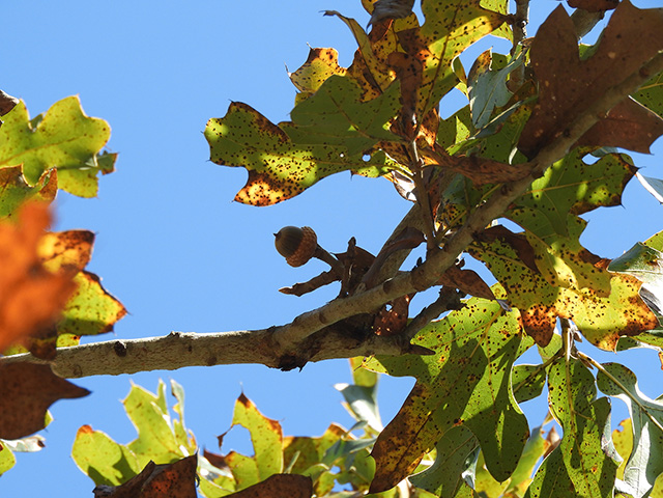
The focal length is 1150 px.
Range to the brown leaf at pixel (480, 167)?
0.334 meters.
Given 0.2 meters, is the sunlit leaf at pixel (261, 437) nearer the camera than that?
No
